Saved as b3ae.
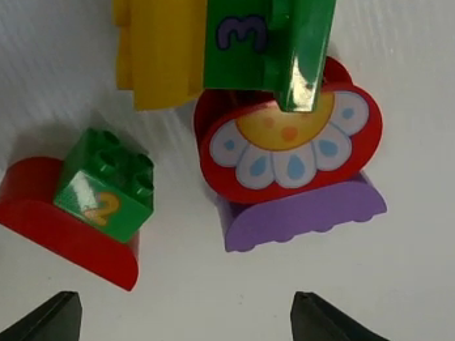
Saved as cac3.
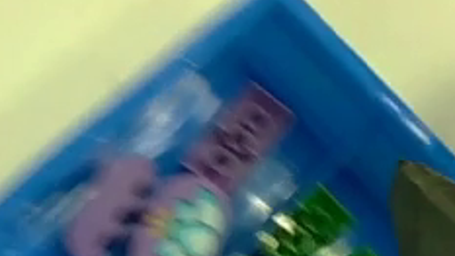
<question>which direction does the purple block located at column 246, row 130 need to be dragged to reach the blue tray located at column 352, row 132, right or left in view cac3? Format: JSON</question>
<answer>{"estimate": "right"}</answer>
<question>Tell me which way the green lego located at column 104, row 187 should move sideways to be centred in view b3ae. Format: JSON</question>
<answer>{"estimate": "right"}</answer>
